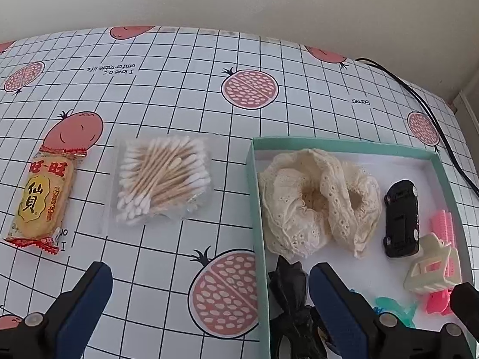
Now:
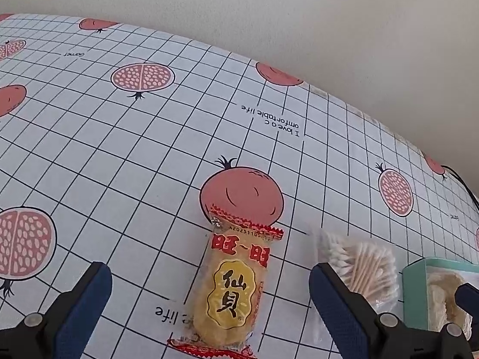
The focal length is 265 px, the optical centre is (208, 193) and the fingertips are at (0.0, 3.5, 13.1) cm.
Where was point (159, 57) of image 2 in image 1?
[37, 57]
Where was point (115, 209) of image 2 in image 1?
out of view
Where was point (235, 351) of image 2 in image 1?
[39, 241]
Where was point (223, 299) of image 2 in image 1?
[26, 201]
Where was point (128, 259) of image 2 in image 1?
[1, 197]
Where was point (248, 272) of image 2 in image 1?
[45, 181]
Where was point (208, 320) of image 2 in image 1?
[20, 219]
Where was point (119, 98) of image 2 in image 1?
[7, 98]
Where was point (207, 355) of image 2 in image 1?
[22, 244]
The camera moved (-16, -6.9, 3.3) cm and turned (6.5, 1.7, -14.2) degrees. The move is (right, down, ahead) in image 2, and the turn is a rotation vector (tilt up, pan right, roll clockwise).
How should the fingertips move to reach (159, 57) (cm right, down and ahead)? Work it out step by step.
In image 1: (37, 57)
Lens distortion: too large to triangulate
Estimated depth ~ 29.3 cm
Right of the camera ~ -6.1 cm
Down from the camera ~ -16.8 cm
Offset = (right, down, depth) - fingertips = (-6.1, -16.8, 29.3) - (0.0, 3.5, 13.1) = (-6.1, -20.3, 16.2) cm
Between the fingers? no
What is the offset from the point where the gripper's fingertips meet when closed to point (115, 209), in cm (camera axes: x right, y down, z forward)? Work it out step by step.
In image 1: out of view, so can't triangulate
Estimated depth ~ 18.5 cm
Right of the camera ~ -6.9 cm
Down from the camera ~ 1.2 cm
Offset = (right, down, depth) - fingertips = (-6.9, 1.2, 18.5) - (0.0, 3.5, 13.1) = (-6.9, -2.3, 5.4) cm
Between the fingers? no
